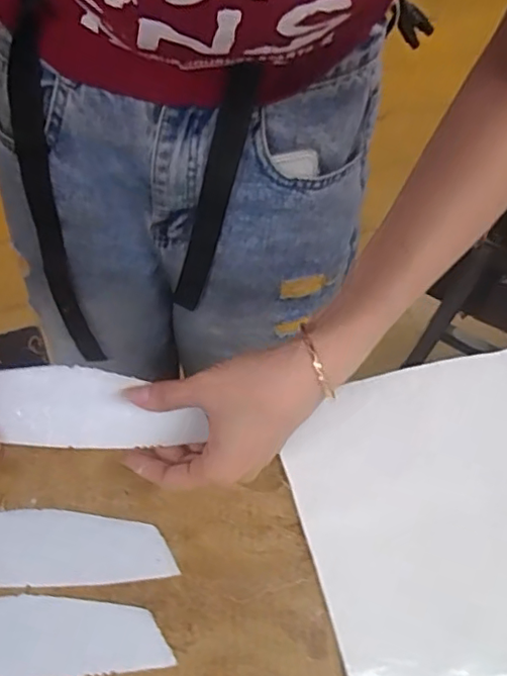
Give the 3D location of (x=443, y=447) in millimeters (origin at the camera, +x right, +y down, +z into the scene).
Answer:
(138, 83, 435)

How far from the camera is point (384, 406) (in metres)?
0.445

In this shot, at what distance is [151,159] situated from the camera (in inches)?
18.16

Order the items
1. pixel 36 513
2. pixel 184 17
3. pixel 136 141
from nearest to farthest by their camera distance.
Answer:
pixel 184 17
pixel 36 513
pixel 136 141

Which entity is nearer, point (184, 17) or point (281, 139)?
point (184, 17)

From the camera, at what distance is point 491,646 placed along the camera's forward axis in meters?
0.350

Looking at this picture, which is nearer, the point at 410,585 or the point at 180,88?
the point at 410,585

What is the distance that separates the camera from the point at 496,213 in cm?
36.7

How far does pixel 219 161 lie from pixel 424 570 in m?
0.320

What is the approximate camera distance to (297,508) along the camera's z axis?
0.386 meters

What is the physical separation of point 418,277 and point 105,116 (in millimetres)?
254

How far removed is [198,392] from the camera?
0.342m

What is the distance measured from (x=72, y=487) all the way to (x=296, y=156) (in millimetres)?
305

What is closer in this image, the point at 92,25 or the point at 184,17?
the point at 184,17

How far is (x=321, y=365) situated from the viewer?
32.6 cm

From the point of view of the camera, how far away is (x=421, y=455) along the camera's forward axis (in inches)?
16.90

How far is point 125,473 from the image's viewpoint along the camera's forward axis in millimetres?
387

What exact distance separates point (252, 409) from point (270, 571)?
114 millimetres

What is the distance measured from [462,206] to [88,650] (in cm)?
33.3

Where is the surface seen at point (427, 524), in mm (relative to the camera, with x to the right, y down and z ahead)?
(118, 129, 395)

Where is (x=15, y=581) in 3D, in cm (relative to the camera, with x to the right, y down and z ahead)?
(-15.0, 15.4, 33.8)

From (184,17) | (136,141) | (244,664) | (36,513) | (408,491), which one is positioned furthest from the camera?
(136,141)

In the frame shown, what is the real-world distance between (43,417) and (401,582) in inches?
9.92
